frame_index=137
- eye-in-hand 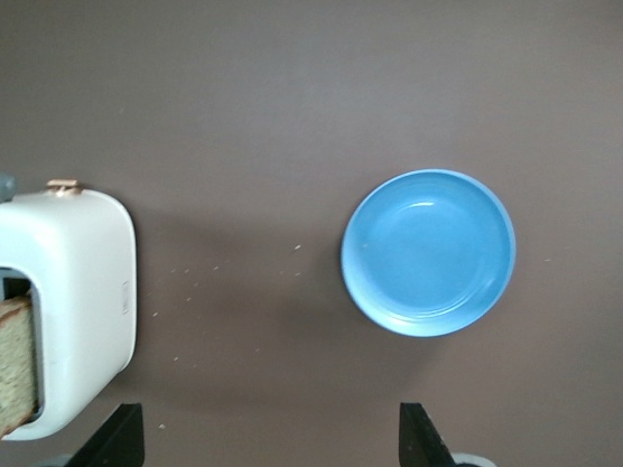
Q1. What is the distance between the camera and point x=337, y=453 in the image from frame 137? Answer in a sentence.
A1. It's roughly 57.2 centimeters from the lens.

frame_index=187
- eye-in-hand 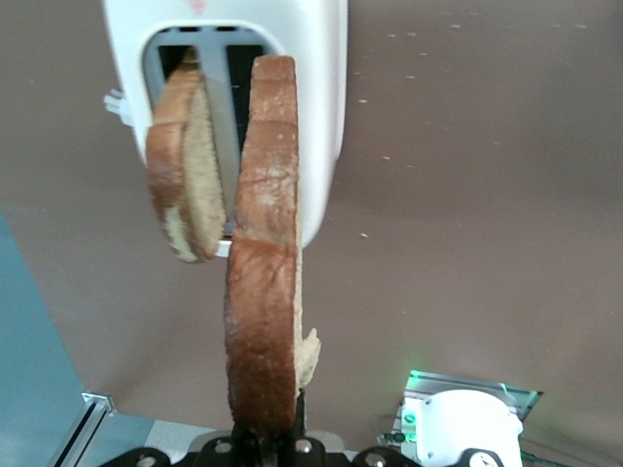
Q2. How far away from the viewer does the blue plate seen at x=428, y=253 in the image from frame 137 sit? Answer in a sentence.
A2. I'd say 52.2 centimeters.

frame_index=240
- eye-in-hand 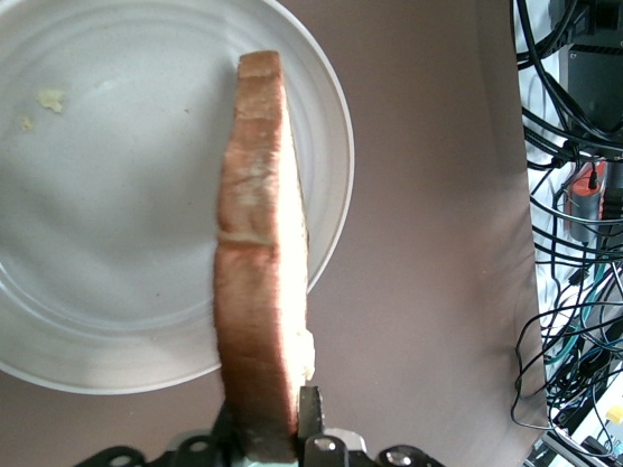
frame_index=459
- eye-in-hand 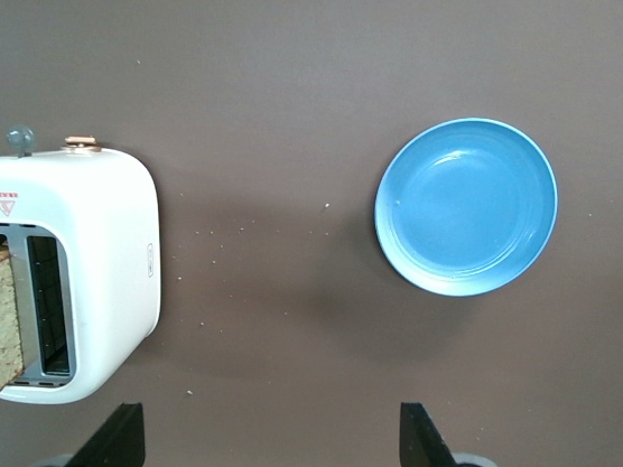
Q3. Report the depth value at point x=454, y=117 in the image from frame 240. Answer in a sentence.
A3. It's about 33.1 centimeters away.

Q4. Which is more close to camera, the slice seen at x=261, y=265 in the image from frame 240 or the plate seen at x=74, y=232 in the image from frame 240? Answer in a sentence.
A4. The slice sits closer.

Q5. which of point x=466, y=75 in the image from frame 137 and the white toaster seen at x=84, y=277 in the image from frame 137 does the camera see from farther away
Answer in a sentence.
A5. It would be point x=466, y=75 in the image from frame 137.

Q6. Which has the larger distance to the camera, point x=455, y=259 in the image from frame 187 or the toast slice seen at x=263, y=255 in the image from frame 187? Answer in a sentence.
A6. That would be point x=455, y=259 in the image from frame 187.

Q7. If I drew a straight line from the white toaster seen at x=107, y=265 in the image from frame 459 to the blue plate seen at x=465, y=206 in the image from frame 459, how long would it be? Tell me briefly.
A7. Approximately 38.0 centimeters.

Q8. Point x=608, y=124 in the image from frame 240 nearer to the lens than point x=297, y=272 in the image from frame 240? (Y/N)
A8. N

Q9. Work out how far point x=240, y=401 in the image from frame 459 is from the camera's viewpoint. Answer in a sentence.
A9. That's 56.2 centimeters.

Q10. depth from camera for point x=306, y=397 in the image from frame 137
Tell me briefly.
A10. Roughly 55.9 centimeters.

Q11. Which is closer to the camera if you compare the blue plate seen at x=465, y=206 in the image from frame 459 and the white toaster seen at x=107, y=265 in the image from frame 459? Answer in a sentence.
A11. The nearer one is the white toaster.

